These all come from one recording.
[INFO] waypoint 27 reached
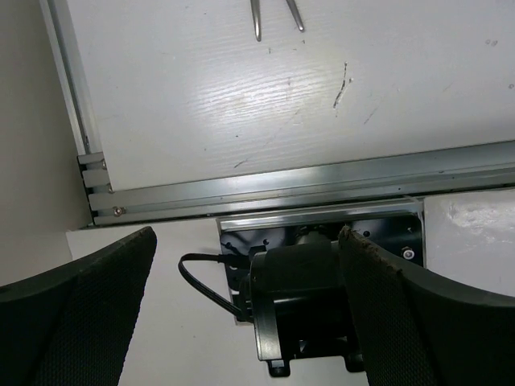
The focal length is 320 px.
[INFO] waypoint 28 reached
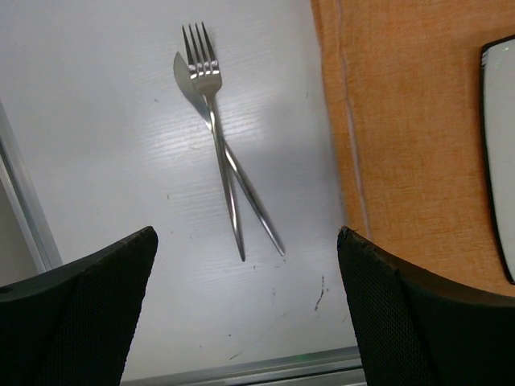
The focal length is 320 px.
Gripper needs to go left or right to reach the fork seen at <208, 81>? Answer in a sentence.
For the fork seen at <208, 81>, it's left.
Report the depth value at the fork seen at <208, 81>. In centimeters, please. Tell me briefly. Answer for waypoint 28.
Roughly 29.1 centimetres from the viewpoint.
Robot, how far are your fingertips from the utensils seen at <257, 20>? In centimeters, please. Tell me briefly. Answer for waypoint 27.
My estimate: 22.9 centimetres.
